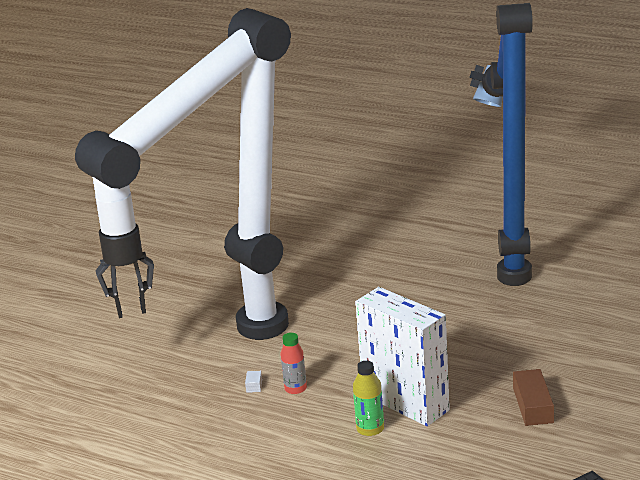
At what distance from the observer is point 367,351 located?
2.551 metres

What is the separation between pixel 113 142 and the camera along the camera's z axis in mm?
2430

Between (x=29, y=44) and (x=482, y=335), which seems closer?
(x=482, y=335)

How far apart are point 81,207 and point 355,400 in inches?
48.12

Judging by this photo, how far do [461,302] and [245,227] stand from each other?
50.9cm

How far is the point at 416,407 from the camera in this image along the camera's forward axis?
251.4 centimetres

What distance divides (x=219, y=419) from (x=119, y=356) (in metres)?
0.332

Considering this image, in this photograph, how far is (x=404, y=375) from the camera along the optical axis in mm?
2500

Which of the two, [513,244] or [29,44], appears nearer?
[513,244]

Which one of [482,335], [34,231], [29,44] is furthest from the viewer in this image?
[29,44]

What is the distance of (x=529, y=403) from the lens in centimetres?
248.3

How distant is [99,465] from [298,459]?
37.1cm

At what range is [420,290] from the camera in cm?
294.3

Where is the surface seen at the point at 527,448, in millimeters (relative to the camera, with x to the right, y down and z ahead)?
(376, 378, 2435)

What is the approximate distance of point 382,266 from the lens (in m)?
3.047

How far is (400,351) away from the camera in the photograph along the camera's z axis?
2480 millimetres

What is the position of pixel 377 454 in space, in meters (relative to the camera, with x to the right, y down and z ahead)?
(0.105, 0.392, 2.454)
